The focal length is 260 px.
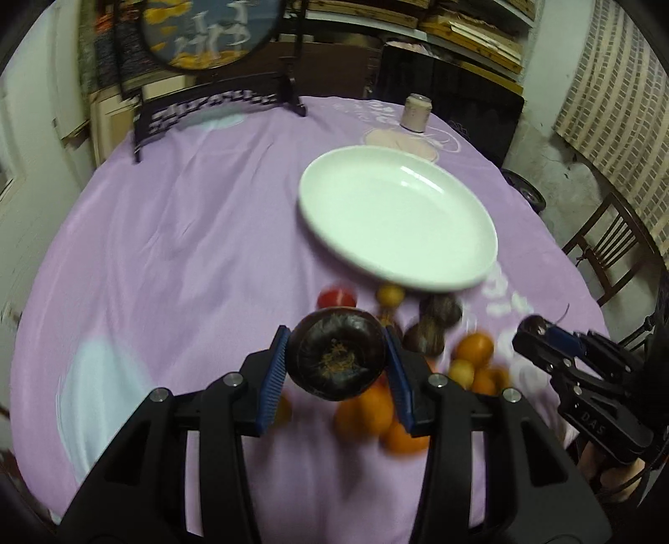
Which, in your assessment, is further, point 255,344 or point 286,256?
point 286,256

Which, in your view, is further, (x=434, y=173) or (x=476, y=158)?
(x=476, y=158)

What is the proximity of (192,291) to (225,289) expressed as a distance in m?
0.033

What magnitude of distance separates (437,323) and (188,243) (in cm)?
25.9

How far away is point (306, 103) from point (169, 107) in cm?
33.9

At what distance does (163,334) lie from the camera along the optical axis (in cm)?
17.8

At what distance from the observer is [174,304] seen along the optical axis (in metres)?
0.198

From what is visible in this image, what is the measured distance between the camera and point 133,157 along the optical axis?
356mm

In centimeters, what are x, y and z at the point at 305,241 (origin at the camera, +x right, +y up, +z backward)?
(-3.1, 2.5, -26.9)

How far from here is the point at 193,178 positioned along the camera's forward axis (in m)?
0.314

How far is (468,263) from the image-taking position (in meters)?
0.274

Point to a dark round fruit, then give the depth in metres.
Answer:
[337,356], 0.098 metres

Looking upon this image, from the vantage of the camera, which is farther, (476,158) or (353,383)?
(476,158)

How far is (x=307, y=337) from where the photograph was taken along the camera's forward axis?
3.84 inches

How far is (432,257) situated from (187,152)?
0.410 meters

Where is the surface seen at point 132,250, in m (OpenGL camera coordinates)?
(-0.230, 0.018, -0.226)

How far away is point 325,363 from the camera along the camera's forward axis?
0.097 meters

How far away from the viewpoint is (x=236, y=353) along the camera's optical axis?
0.604 feet
